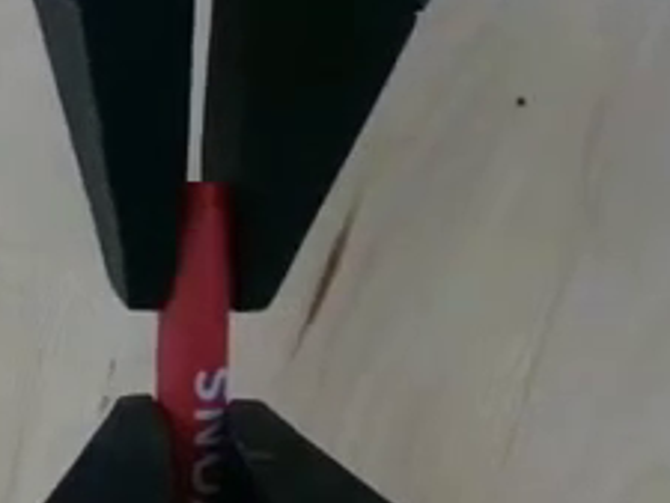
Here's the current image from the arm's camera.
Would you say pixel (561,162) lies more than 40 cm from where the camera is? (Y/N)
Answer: N.
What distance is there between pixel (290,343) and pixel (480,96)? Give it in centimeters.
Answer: 6.4 cm.
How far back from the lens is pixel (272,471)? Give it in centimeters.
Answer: 8.9 cm.
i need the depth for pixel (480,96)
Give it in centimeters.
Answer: 21.2 cm.
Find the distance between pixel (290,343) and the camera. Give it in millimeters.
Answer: 202 mm.
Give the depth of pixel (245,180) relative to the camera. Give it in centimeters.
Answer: 10.2 cm.
